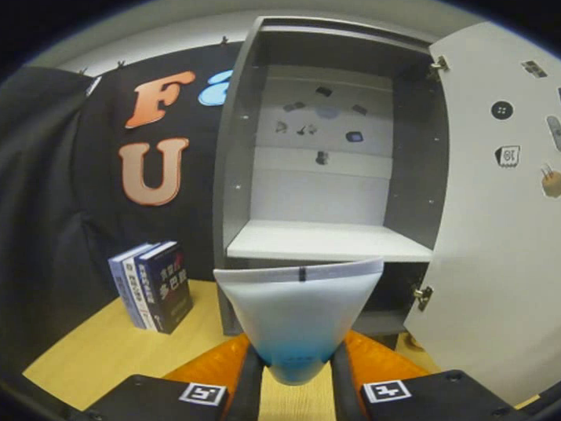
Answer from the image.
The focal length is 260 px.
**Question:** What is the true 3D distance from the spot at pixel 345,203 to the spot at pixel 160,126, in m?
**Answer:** 0.737

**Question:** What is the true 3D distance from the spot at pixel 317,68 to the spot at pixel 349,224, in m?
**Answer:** 0.509

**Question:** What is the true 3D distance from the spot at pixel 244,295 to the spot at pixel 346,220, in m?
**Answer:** 0.645

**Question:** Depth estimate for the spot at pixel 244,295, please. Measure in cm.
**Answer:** 7.9

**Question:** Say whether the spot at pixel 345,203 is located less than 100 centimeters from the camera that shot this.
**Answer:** yes

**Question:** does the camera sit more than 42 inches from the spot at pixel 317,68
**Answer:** no

